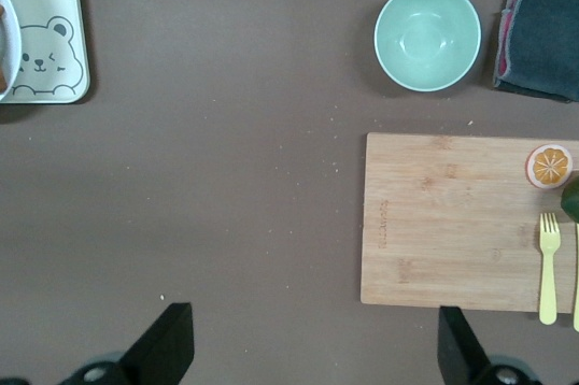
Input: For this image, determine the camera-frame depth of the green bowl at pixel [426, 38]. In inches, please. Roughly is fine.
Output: 20in
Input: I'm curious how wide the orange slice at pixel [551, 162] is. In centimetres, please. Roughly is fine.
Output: 6cm
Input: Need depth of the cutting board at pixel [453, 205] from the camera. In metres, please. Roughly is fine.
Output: 0.54m
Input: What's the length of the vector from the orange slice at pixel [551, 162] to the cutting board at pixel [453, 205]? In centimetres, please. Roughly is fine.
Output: 13cm
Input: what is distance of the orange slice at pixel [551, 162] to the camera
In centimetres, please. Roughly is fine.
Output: 52cm
